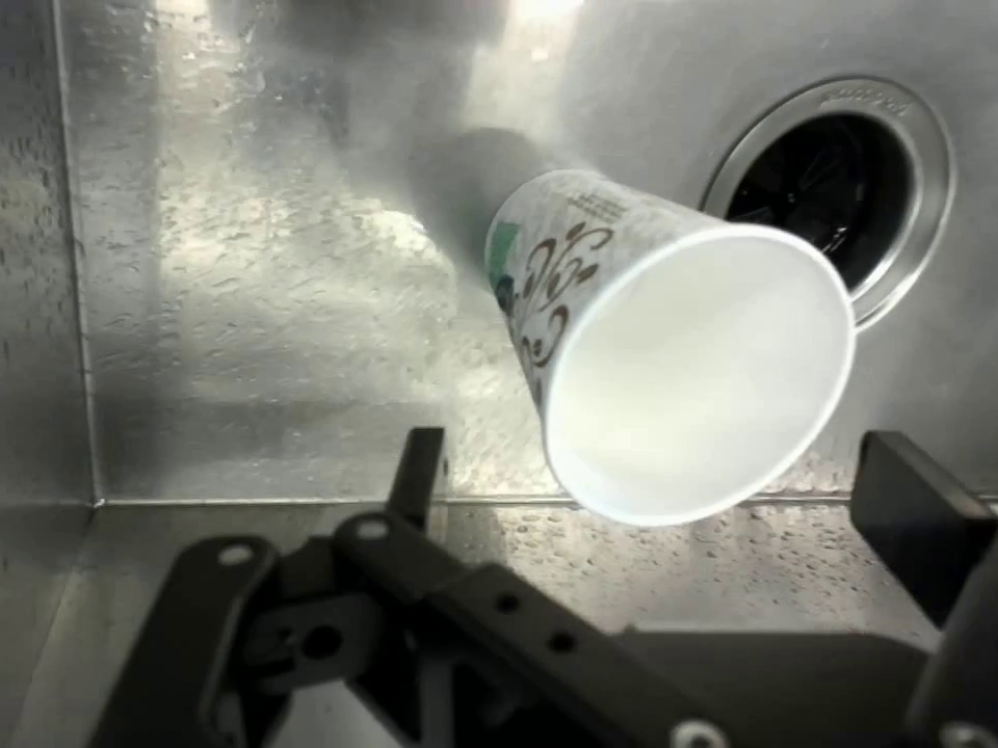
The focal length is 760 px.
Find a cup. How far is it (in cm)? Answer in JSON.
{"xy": [663, 365], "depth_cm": 22.0}
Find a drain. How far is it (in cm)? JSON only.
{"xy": [824, 196], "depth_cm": 33.0}
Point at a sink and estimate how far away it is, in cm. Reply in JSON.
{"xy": [269, 352], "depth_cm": 28.0}
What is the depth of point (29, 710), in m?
0.218
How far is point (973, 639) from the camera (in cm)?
8.5
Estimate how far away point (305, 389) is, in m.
0.290
